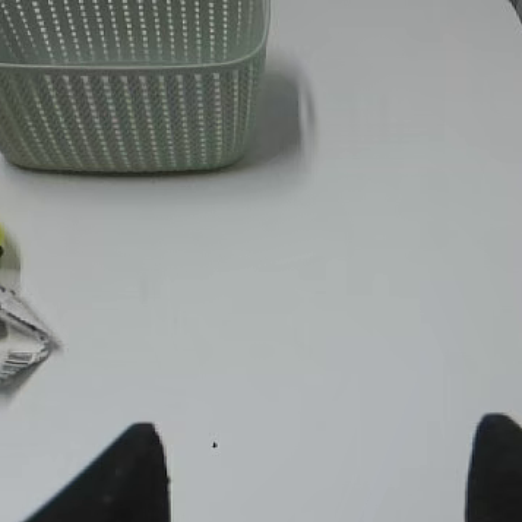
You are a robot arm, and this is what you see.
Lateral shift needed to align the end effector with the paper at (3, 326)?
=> 17.9 cm to the left
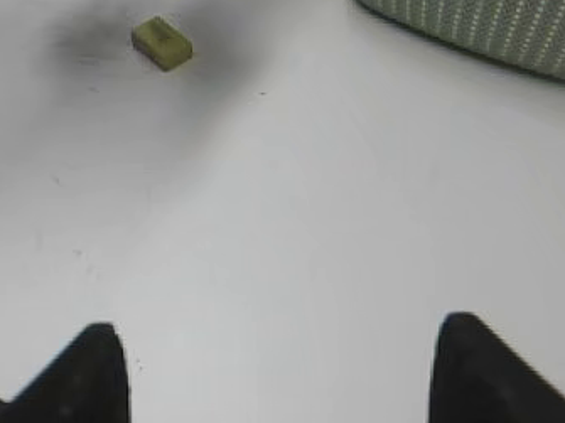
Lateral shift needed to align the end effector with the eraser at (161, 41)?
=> 6.4 cm to the left
